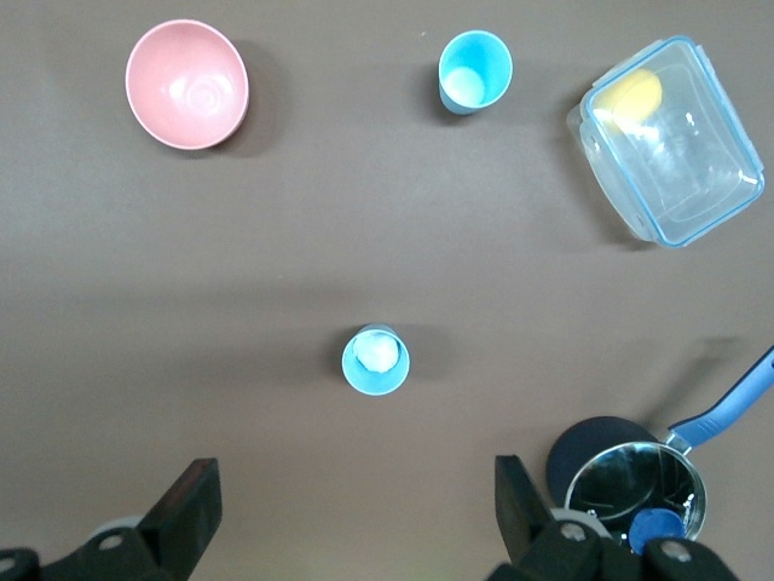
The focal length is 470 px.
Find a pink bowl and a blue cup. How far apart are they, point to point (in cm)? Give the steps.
Pink bowl: pixel (186, 75), depth ≈ 54.4 cm
Blue cup: pixel (477, 65), depth ≈ 54.1 cm
Offset across the image ≈ 34.0 cm
Depth offset = 54.4 − 54.1 = 0.3 cm
Straight-line distance = √(offset across the image² + depth offset²) = √(34.0² + 0.3²) = 34.0 cm
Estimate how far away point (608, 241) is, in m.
0.587
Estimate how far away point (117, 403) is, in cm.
62.0
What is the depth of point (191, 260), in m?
0.590
